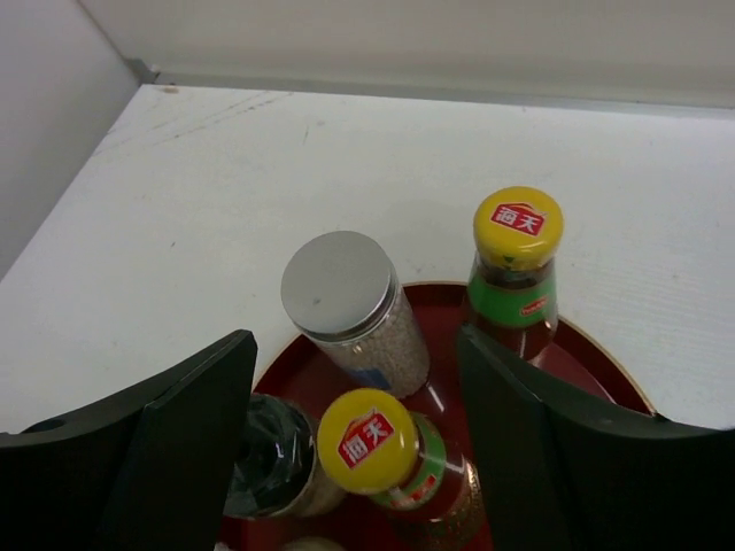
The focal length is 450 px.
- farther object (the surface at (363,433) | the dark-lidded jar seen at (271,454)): the dark-lidded jar seen at (271,454)
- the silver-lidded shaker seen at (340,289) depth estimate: 22.1 cm
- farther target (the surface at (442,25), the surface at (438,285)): the surface at (442,25)
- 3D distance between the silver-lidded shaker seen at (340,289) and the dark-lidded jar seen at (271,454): 9.2 cm
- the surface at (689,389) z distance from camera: 30.0 cm
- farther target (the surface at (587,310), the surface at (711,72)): the surface at (711,72)
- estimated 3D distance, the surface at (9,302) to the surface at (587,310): 57.7 cm
